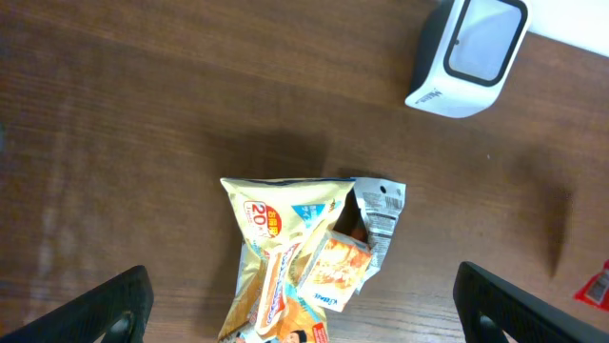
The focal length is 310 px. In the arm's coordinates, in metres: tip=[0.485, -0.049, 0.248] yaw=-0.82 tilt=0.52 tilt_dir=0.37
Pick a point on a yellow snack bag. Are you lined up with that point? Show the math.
Yellow snack bag: pixel (288, 209)
Going straight down, the gripper lands at: (261, 215)
Gap right in the image ~ 0.025 m
Gap up in the image ~ 0.004 m
Image right, in the arm's axes = (cos(yaw), sin(yaw)) = (cos(-0.82), sin(-0.82)) = (0.682, -0.731)
Image up, in the arm's axes = (-sin(yaw), cos(yaw)) = (0.731, 0.682)
Move = gap right * image right + gap up * image up = 0.025 * (0.682, -0.731) + 0.004 * (0.731, 0.682) = (0.020, -0.016) m
Goal = tip + move = (0.485, -0.049) + (0.020, -0.016) = (0.505, -0.065) m
Distance to move = sqrt(0.020**2 + (-0.016)**2) = 0.026 m
Lined up (within 0.02 m)? 0.026 >= 0.02, so no
